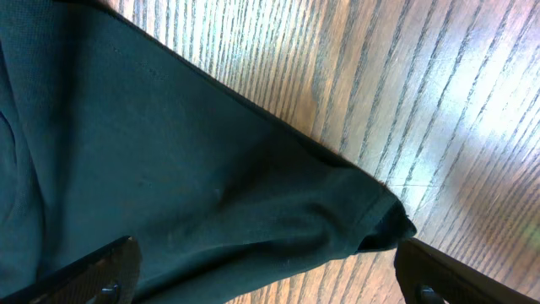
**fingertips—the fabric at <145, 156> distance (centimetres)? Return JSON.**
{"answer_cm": 10.7}

